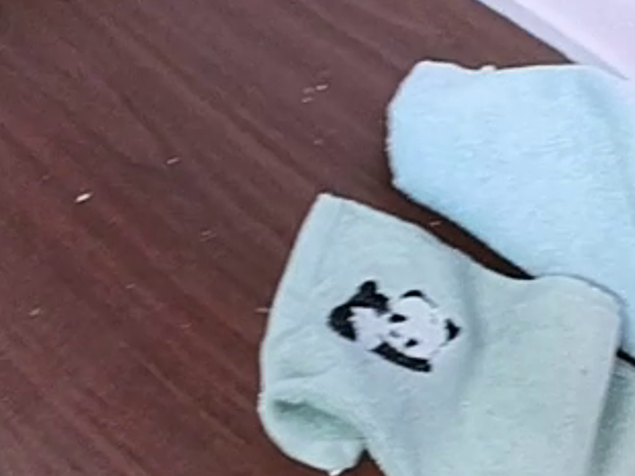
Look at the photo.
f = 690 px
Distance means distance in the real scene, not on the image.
[request] Based on this photo, what's the distance between point (x=217, y=193) and point (x=323, y=468)?
[reply] 15.8 cm.
[request] What's the camera's distance to point (x=141, y=221)?
[reply] 36.3 cm.
[request] what's the gap in depth from point (x=435, y=450) to point (x=145, y=1)
[reply] 14.5 cm.
[request] I'd like to know the distance between point (x=435, y=450) and point (x=333, y=436).
[reply] 4.5 cm.
[request] Point (x=217, y=193) and point (x=56, y=395): which of them is farther from the lens?
[reply] Point (x=217, y=193).
[request] Quick one: depth of point (x=323, y=468)?
[reply] 29.8 cm.
[request] distance between point (x=145, y=1) and point (x=56, y=395)?
[reply] 26.1 cm.
